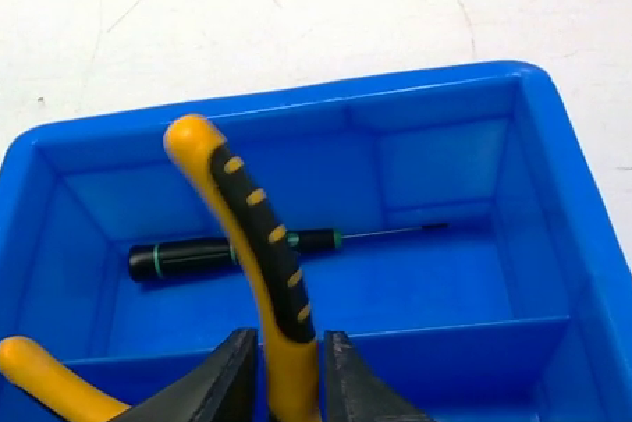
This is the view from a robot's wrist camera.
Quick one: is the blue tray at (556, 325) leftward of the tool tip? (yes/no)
No
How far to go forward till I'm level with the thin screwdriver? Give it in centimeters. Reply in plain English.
The remaining forward travel before the fingers are even with the thin screwdriver is 8.4 centimeters.
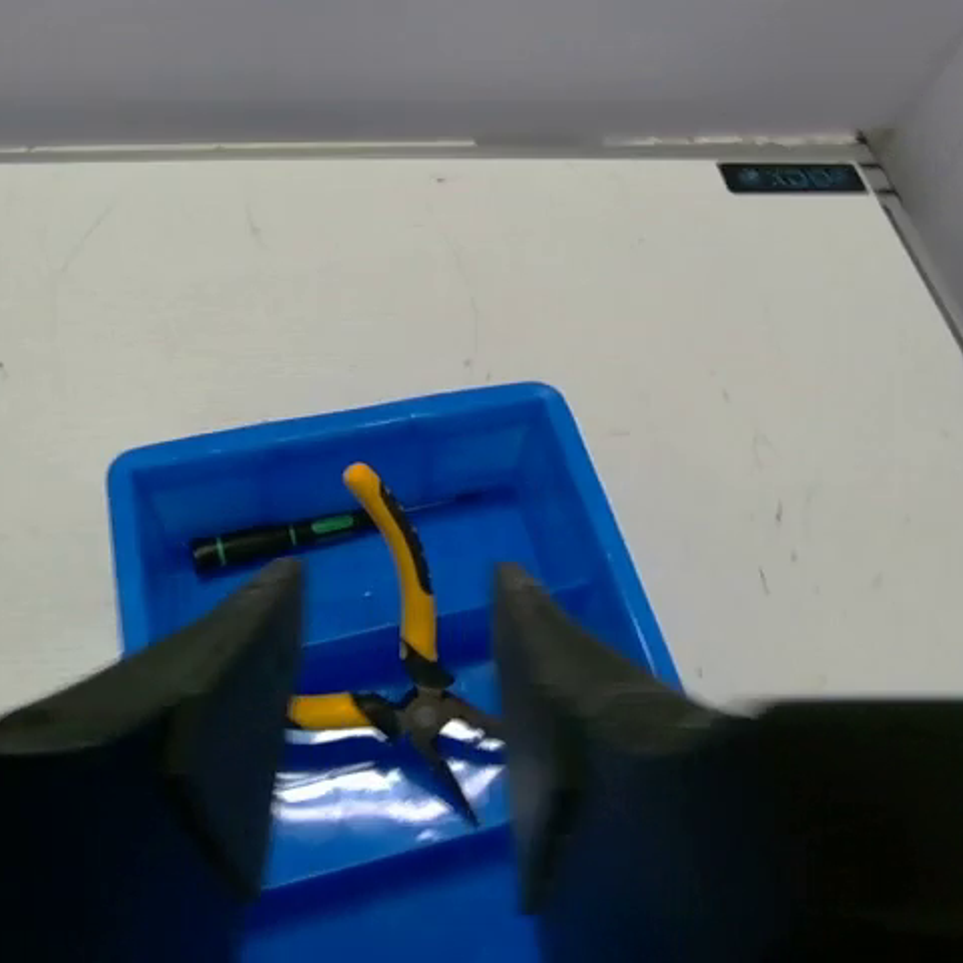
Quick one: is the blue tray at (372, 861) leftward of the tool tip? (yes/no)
Yes
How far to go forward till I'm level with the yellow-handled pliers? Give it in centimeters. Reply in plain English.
The remaining forward travel before the fingers are even with the yellow-handled pliers is 5.1 centimeters.
